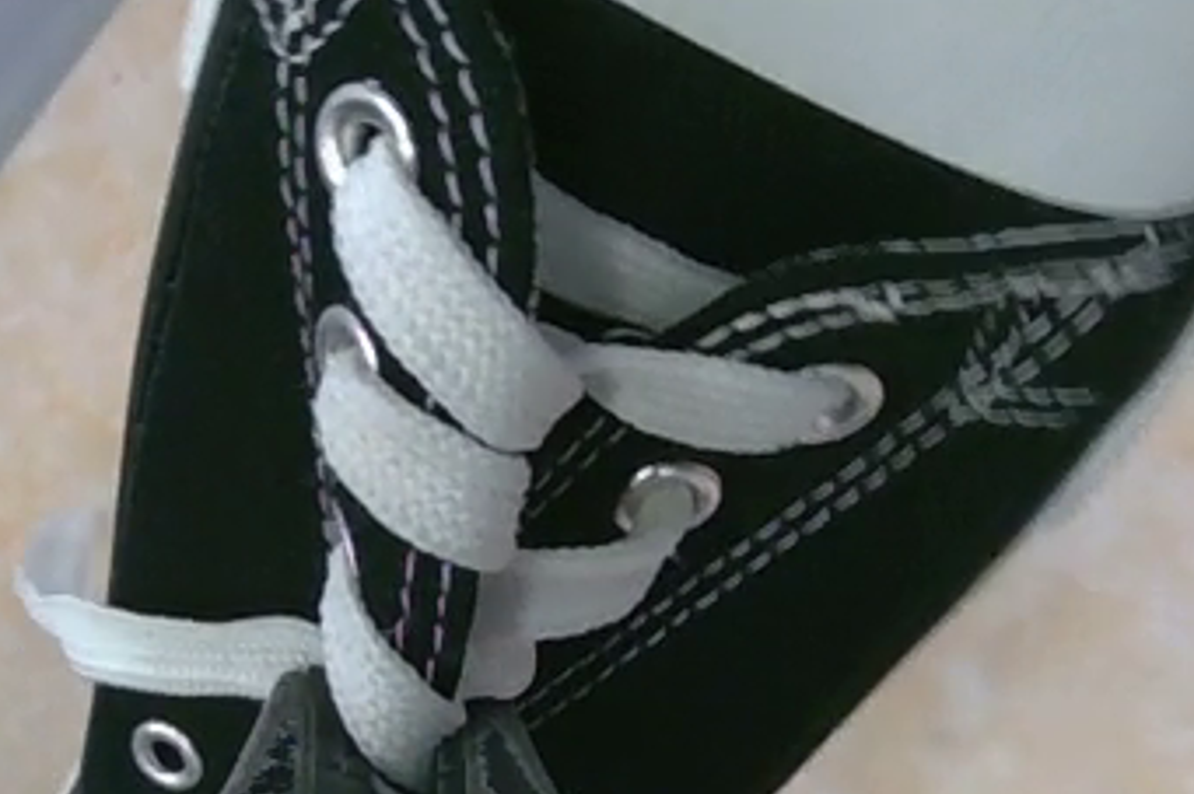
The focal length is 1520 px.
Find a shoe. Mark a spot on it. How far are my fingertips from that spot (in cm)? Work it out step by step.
Where the fingertips would meet: at (404, 699), depth ≈ 14.9 cm
Shoe: at (789, 57), depth ≈ 10.9 cm
Ahead = object depth − fingertip depth = 10.9 − 14.9 = -4.0 cm
Right of the fingertips ≈ 2.9 cm
Down from the fingertips ≈ -5.2 cm
Straight-line distance = √(ahead² + right² + down²) = √((-4.0)² + 2.9² + (-5.2)²) = 7.2 cm
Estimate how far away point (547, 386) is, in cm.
11.1
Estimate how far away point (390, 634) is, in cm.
12.0
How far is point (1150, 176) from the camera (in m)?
0.113
